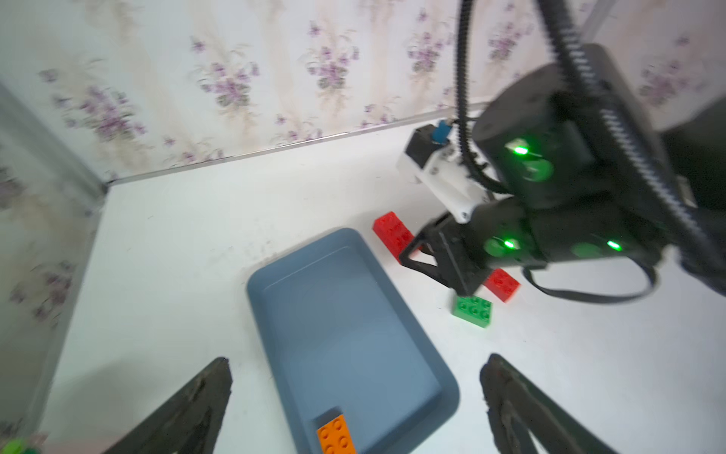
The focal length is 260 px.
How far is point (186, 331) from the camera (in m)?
0.364
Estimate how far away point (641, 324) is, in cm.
37.0
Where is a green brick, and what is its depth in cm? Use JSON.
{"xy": [472, 308], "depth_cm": 36.2}
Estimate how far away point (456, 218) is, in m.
0.221
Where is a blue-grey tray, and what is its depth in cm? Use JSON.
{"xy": [356, 361], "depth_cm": 34.1}
